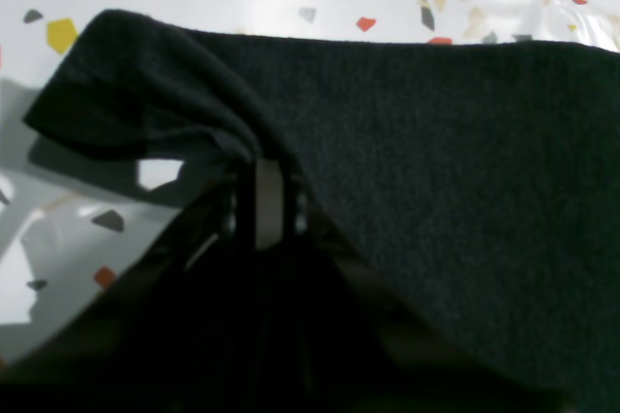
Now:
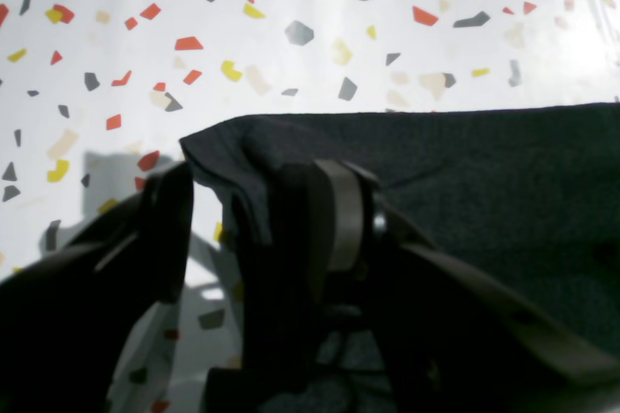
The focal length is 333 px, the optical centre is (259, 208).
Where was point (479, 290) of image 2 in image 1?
on the gripper
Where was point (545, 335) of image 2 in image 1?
on the gripper
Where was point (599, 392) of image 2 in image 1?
on the gripper
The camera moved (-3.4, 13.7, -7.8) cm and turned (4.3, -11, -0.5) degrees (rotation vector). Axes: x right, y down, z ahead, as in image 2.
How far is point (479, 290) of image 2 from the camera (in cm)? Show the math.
Same point in image 1: it moves with the camera, so can't triangulate
Depth by eye ≈ 5.9 cm
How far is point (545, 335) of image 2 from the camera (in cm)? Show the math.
Same point in image 1: it moves with the camera, so can't triangulate
Depth by eye ≈ 5.0 cm
